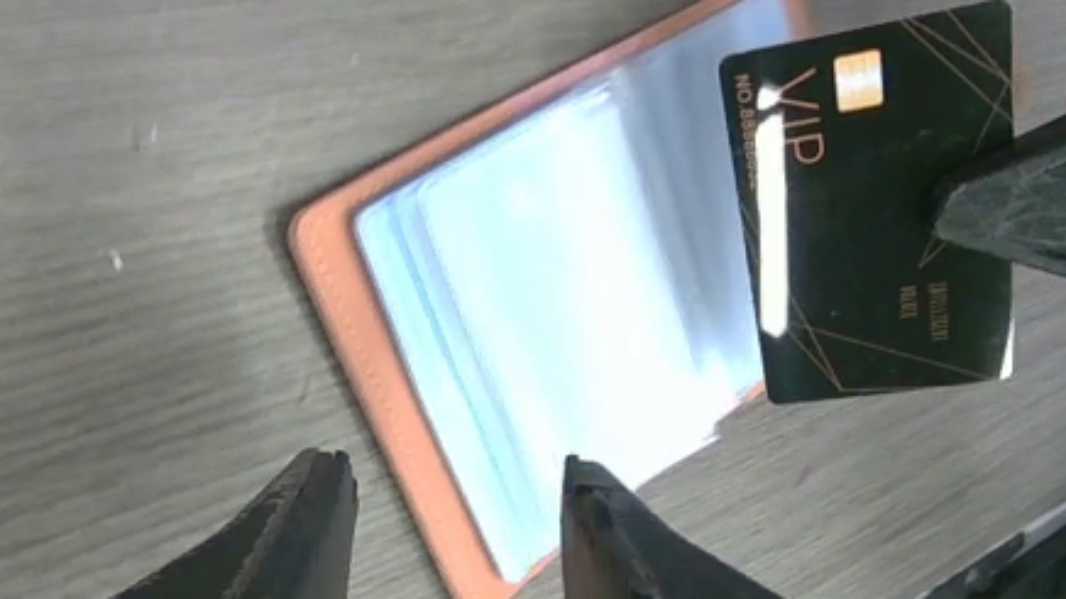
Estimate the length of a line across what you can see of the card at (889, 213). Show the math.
Real size ≈ 8.0 cm
Edge pixels: (862, 31), (916, 386)
Size in pixels = √((916 − 862)² + (386 − 31)²) = 359 px
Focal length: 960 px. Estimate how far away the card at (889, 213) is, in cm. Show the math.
Distance = focal length × real size ÷ size in pixels = 960 × 8.0 ÷ 359 = 21.4 cm
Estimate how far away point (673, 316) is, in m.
0.241
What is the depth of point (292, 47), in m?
0.183
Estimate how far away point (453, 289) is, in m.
0.205
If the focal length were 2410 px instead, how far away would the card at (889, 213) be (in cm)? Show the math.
Distance = focal length × real size ÷ size in pixels = 2410 × 8.0 ÷ 359 = 53.7 cm
